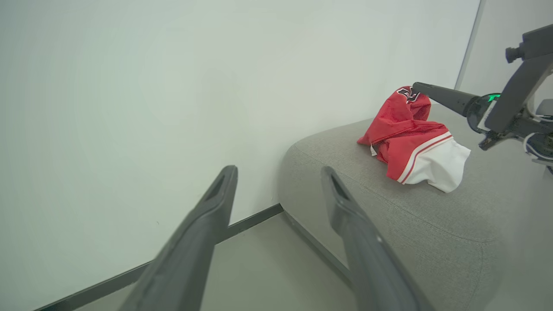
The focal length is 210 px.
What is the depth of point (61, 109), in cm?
36.9
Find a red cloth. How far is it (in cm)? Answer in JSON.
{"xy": [400, 130], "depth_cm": 45.1}
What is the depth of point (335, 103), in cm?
78.5
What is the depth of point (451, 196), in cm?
39.9
